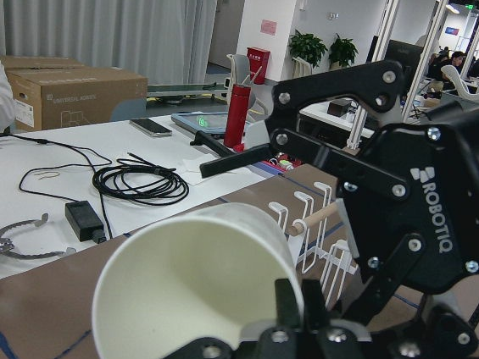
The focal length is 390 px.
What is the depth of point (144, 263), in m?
0.182
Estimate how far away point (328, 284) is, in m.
0.668
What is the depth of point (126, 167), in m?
1.057
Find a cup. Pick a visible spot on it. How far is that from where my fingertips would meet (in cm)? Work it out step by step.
Where the fingertips would meet: at (303, 303), depth ≈ 16.0 cm
Cup: at (192, 277), depth ≈ 20.9 cm
Ahead = object depth - fingertip depth = 20.9 - 16.0 = 4.9 cm
Right of the fingertips ≈ -5.5 cm
Down from the fingertips ≈ 0.4 cm
Total distance = √(ahead² + right² + down²) = √(4.9² + (-5.5)² + 0.4²) = 7.4 cm
